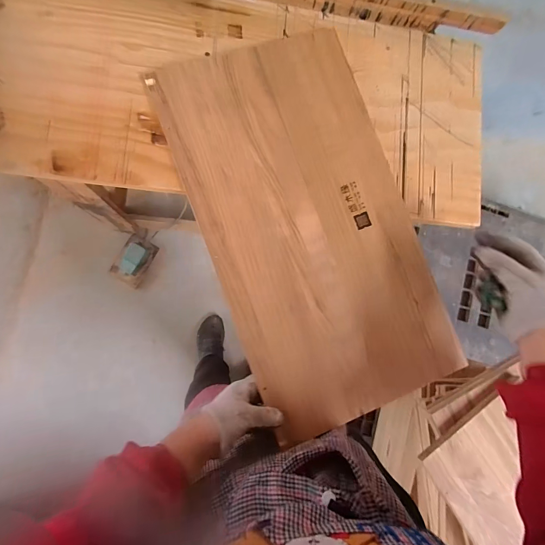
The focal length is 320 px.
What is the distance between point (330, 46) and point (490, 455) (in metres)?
0.862

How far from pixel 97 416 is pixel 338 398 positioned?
39.72 inches

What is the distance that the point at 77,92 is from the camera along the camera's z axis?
43.0 centimetres

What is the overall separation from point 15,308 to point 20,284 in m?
0.084

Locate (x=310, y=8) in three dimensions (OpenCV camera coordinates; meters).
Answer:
(0.061, -0.421, 0.505)

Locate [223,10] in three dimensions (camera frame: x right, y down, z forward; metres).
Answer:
(-0.074, -0.399, 0.476)

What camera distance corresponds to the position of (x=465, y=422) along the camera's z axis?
0.724 meters

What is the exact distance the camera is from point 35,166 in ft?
1.340

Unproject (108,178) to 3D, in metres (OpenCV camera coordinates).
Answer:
(-0.225, -0.129, 0.426)

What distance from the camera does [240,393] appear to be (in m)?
0.426

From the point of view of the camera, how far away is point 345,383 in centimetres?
45.1

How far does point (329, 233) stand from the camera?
0.465m

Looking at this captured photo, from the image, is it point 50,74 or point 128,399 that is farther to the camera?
point 128,399

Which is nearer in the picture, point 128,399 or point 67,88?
point 67,88

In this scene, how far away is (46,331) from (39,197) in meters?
0.484

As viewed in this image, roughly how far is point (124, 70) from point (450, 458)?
93.6 cm

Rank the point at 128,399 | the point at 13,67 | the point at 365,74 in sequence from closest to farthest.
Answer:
1. the point at 13,67
2. the point at 365,74
3. the point at 128,399

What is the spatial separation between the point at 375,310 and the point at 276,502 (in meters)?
0.270

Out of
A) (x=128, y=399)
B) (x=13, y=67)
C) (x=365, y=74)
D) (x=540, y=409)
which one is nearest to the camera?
(x=540, y=409)

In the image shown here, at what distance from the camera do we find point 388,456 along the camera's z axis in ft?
3.471

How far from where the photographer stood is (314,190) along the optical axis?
18.35 inches

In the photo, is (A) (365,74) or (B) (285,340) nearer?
(B) (285,340)

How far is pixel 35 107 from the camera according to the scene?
0.415 m
